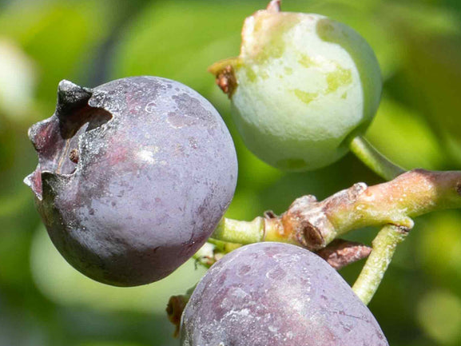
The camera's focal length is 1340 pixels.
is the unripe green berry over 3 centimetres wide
Nope.
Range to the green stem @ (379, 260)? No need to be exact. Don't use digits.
Nine centimetres.
